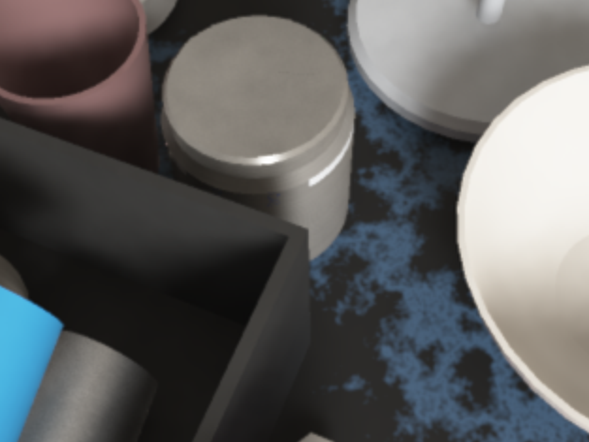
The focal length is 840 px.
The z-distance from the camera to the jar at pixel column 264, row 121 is 35 centimeters.
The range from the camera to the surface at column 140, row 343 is 41 centimeters.
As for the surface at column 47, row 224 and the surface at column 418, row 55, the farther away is the surface at column 418, row 55.
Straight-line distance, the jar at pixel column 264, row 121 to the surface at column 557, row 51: 21 centimeters.
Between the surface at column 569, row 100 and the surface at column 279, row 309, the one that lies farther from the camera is the surface at column 569, row 100.
